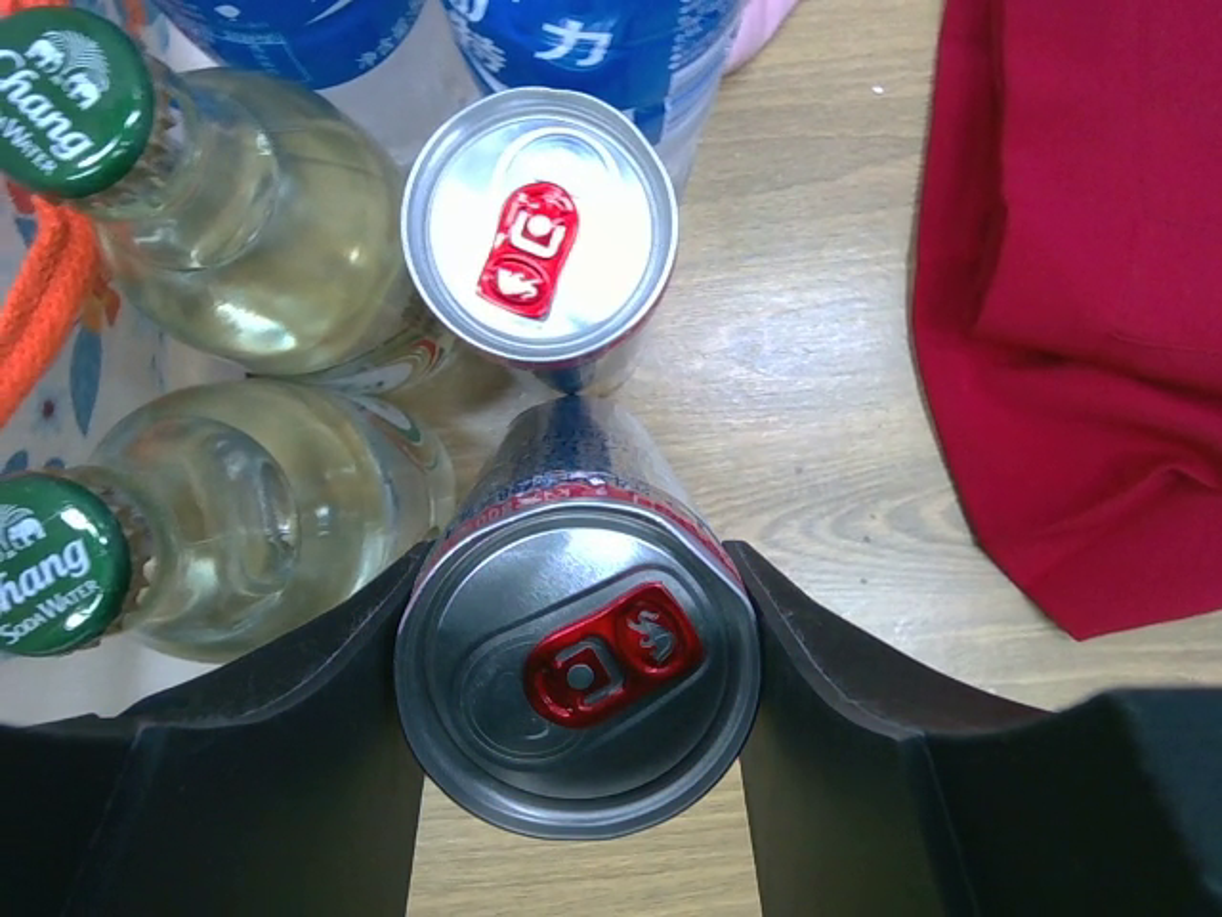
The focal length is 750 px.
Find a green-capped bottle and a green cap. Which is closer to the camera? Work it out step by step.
Green-capped bottle: at (239, 201), depth: about 13.4 cm
Green cap: at (65, 558), depth: about 10.7 cm
Depths: 10.7 < 13.4
Answer: green cap
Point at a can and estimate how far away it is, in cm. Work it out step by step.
Pixel: (579, 640)
Opposite edges: (439, 541), (745, 739)
Span in the image = sqrt((745 - 439)^2 + (739 - 541)^2) = 364 px
Physical span: about 5.1 cm
Depth = focal length * physical span / span in the image = 750 * 5.1 / 364 = 10.5 cm
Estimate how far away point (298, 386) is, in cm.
17.9
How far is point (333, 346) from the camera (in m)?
0.17
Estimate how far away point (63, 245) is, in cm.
15.3
